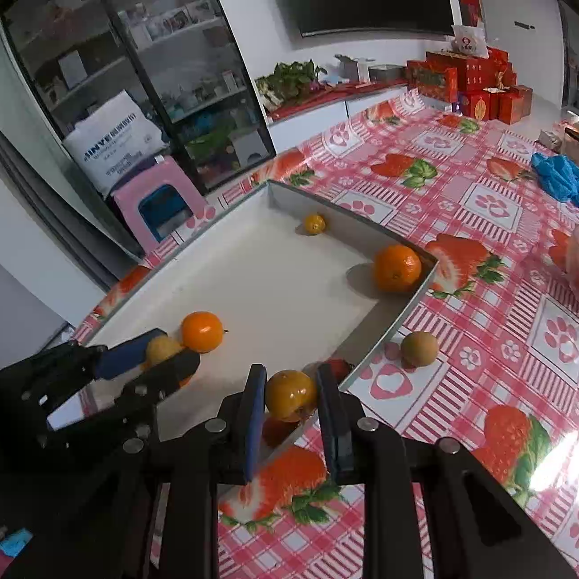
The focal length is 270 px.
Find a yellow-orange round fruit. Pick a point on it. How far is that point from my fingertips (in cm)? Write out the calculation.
Where the fingertips would meet: pixel (291, 379), depth ≈ 12.9 cm
Yellow-orange round fruit: pixel (202, 330), depth ≈ 20.7 cm
Ahead = object depth − fingertip depth = 20.7 − 12.9 = 7.8 cm
Right of the fingertips ≈ -6.9 cm
Down from the fingertips ≈ -1.6 cm
Total distance = √(ahead² + right² + down²) = √(7.8² + (-6.9)² + (-1.6)²) = 10.5 cm
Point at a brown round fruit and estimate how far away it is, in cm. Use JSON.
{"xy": [291, 393], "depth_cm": 10.7}
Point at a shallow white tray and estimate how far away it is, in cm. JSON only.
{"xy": [296, 300], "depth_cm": 23.9}
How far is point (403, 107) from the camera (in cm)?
40.7
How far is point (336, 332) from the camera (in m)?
0.213
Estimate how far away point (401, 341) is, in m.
0.198
